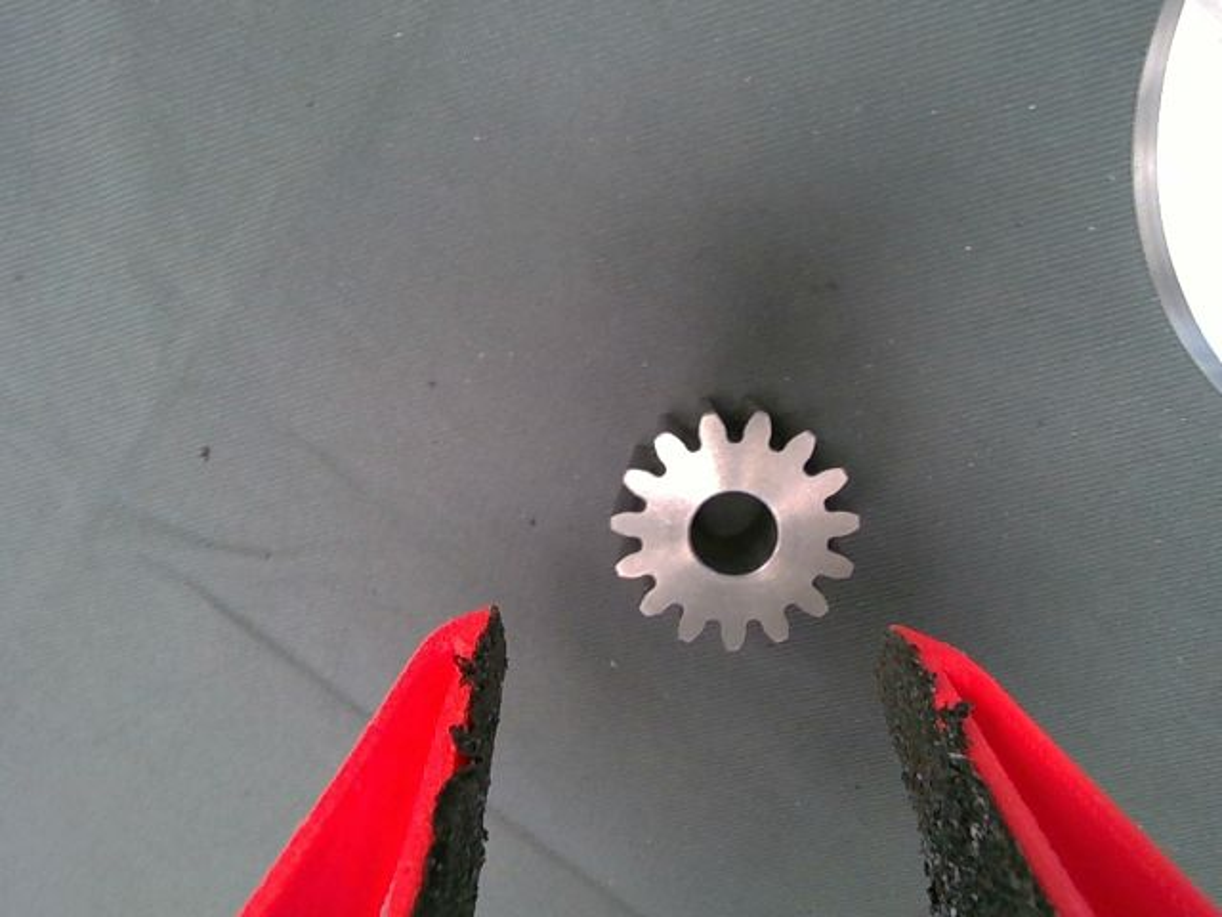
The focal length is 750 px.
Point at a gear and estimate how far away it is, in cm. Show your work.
Position in the image: (694, 574)
Endpoints: (640, 542), (854, 514)
Apparent size = √((854 − 640)² + (542 − 514)²) = 216 px
True size ≈ 4.0 cm
Distance = focal length × true size / apparent size = 750 × 4.0 / 216 = 13.9 cm
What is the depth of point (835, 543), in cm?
14.1
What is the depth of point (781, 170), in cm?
13.7
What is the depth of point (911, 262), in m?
0.138
